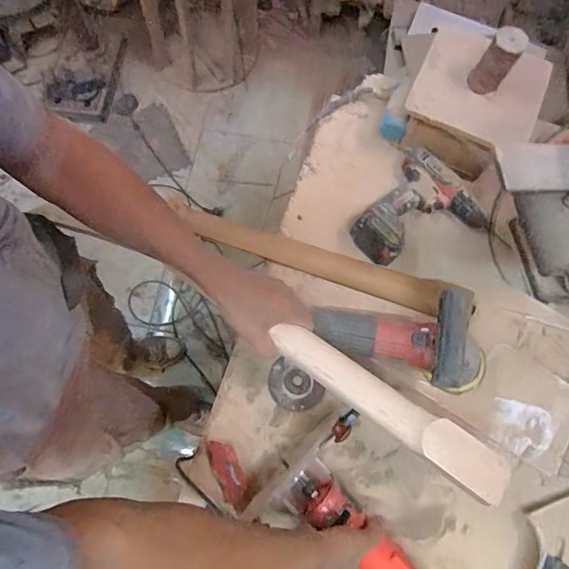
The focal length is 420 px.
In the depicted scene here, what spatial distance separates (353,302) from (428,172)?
0.257m

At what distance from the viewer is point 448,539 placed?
0.607m

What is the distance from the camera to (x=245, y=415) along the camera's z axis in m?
0.641

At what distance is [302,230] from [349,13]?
1.305 m

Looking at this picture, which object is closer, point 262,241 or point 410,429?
point 410,429

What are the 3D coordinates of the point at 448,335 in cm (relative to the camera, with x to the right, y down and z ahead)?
(20.4, 6.3, 53.0)

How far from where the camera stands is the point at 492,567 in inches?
23.51

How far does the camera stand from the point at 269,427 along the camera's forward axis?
63.7 centimetres

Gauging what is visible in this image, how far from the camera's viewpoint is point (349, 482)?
62.0 centimetres

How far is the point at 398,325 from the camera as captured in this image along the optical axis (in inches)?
23.99

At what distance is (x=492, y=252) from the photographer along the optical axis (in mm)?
730

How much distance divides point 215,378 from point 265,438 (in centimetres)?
71.4

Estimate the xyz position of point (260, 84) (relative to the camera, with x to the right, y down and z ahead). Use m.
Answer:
(-0.092, -0.770, 1.596)

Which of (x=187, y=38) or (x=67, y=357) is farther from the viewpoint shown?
(x=187, y=38)

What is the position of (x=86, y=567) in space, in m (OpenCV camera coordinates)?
(-0.143, 0.204, 0.307)

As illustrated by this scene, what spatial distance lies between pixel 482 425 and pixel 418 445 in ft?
0.667

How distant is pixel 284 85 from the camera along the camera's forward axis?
62.98 inches

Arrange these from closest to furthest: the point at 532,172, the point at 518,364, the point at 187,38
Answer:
the point at 532,172 → the point at 518,364 → the point at 187,38

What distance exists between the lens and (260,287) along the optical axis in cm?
50.1

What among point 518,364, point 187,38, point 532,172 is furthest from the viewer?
point 187,38

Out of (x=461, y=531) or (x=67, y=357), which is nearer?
(x=67, y=357)

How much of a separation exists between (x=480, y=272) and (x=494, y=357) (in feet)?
0.468

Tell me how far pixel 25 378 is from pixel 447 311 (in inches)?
18.59
